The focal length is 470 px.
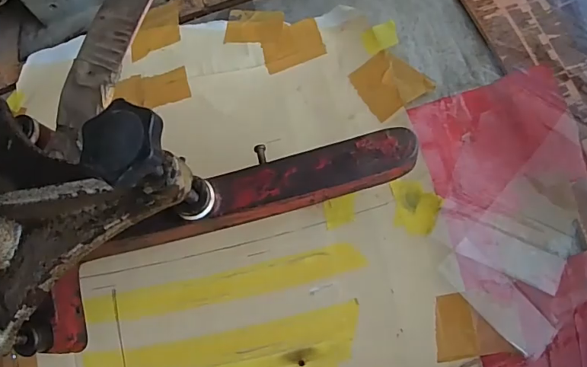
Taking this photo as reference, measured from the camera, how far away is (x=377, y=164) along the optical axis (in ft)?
0.873

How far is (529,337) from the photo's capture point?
0.906 feet

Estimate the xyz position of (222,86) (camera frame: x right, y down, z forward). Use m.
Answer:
(-0.056, -0.077, 0.365)

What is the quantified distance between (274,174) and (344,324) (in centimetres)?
11.3

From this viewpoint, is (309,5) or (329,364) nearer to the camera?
(329,364)

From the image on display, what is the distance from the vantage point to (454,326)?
288mm

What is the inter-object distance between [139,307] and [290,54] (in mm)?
227

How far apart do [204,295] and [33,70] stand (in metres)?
0.291

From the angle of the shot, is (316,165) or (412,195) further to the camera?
(412,195)

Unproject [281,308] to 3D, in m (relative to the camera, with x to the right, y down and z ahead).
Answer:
(-0.006, 0.085, 0.309)

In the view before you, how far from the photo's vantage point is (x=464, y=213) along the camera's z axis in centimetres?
30.8

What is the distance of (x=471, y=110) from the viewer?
329mm

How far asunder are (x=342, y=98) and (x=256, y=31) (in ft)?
0.308

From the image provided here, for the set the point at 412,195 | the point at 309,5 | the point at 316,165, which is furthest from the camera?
the point at 309,5

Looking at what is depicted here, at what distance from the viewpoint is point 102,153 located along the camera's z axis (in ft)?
0.555

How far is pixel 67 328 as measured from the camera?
10.53 inches

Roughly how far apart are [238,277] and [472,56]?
0.244 m

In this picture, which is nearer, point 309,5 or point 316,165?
point 316,165

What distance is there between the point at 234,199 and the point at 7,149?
138 mm

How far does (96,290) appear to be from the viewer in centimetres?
33.2

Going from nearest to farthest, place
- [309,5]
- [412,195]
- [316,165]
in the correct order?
[316,165] → [412,195] → [309,5]

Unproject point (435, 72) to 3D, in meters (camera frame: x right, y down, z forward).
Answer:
(0.112, -0.082, 0.344)

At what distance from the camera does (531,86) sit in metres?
0.318
